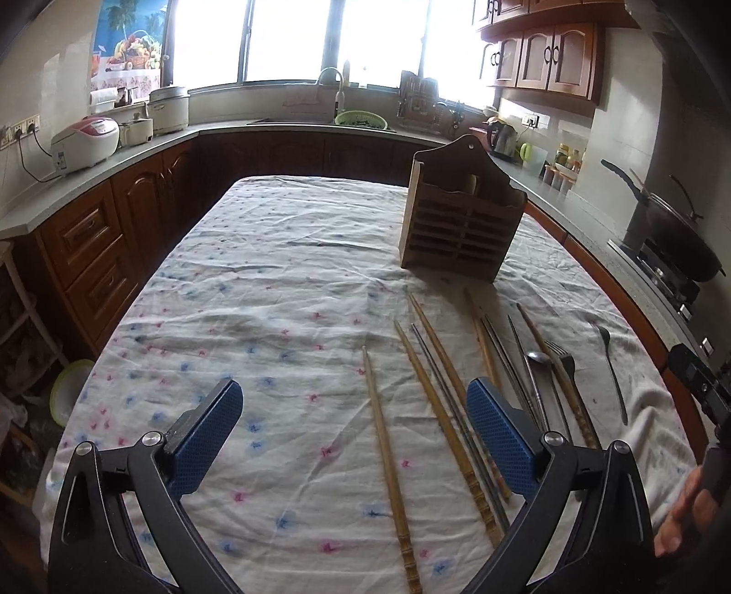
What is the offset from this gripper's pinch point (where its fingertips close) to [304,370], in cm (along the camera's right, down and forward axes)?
(-3.9, 2.4, 9.8)

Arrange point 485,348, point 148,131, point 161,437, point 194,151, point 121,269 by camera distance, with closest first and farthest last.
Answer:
point 161,437 < point 485,348 < point 121,269 < point 148,131 < point 194,151

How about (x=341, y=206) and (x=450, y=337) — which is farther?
(x=341, y=206)

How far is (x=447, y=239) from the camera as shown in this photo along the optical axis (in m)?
0.336

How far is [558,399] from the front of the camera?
22.0 centimetres

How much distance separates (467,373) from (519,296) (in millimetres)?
184

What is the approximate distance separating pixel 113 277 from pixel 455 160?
1.120 m

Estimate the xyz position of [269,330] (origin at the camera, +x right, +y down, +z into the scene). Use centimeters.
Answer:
(-7.7, 2.8, 25.5)

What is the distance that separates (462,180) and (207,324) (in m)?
0.351

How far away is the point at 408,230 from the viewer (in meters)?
0.342

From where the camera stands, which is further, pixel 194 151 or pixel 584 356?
pixel 194 151

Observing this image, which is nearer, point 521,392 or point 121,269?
point 521,392

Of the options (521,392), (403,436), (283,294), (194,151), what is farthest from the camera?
(194,151)

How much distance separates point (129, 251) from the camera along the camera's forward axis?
85.4 centimetres

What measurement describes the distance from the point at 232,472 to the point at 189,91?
250.1 centimetres

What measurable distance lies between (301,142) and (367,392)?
1.391 m

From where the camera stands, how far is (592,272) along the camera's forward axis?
1.629 ft

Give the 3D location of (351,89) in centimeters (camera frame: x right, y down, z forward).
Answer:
(-0.3, -139.3, 149.3)

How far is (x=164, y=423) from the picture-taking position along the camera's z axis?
168mm

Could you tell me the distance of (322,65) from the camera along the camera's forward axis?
1.515m

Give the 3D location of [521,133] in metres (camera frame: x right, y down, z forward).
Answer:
(1.140, -1.116, 1.394)

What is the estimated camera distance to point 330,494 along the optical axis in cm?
15.3

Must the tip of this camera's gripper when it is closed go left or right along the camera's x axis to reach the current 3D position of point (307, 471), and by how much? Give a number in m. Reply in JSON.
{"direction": "left", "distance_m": 0.029}

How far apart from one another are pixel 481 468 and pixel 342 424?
0.377ft

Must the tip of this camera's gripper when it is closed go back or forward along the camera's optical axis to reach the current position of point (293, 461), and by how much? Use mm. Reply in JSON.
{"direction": "forward", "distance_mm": 38}

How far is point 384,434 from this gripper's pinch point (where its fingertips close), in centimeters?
9.1

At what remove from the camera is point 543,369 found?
251mm
